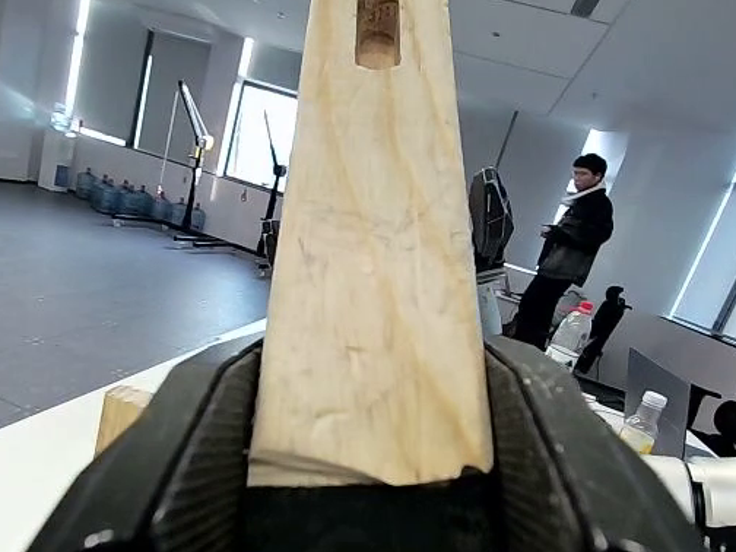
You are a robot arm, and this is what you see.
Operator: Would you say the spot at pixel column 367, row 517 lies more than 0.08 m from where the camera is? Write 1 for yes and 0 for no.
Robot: 0
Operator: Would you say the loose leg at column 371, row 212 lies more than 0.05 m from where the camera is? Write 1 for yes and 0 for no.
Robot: 1
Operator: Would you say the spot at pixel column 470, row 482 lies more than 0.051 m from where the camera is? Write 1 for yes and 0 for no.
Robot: 1
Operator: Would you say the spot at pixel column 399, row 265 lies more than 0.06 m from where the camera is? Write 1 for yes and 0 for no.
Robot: 1
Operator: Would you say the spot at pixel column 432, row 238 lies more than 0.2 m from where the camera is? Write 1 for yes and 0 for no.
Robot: 0
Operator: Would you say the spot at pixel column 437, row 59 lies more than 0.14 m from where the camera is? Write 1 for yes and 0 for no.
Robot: 0
